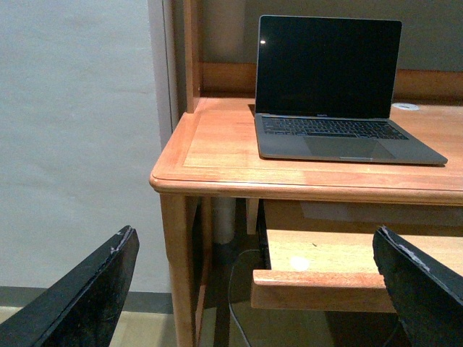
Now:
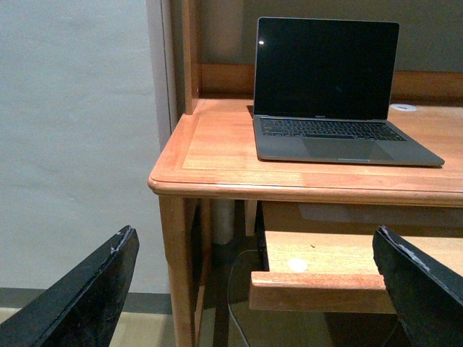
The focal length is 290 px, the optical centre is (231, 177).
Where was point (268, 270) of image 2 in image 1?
[269, 268]
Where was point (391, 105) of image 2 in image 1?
[393, 104]
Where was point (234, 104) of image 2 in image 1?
[236, 103]
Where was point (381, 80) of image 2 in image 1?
[383, 79]
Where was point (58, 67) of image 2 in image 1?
[60, 65]
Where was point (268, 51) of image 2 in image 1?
[269, 50]
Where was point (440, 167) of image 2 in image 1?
[443, 165]
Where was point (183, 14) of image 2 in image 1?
[185, 12]
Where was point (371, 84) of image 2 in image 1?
[373, 83]
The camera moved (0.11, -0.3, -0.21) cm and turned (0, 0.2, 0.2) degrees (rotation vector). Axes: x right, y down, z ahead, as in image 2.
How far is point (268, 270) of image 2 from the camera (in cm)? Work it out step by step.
Match in image 1: (269, 268)
Lens distortion: small
With the camera's turn undone = (269, 268) rotated by (0, -0.2, -0.2) degrees = (268, 268)
Parallax in y = 268 − 270 = -2 px, too small to triangulate
Estimated depth ≈ 34.6 cm
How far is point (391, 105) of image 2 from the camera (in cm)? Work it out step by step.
Match in image 1: (393, 104)
Lens distortion: small
With the camera's turn undone = (393, 104) rotated by (0, -0.2, -0.2) degrees = (391, 104)
Parallax in y = 104 − 105 = -1 px, too small to triangulate
Estimated depth ≈ 73.4 cm
